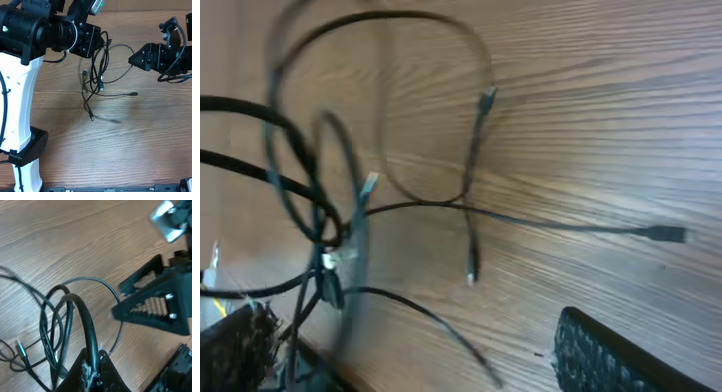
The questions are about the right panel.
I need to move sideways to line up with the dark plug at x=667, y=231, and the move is 20.5 cm to the right.
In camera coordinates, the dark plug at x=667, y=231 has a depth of 29.0 cm.
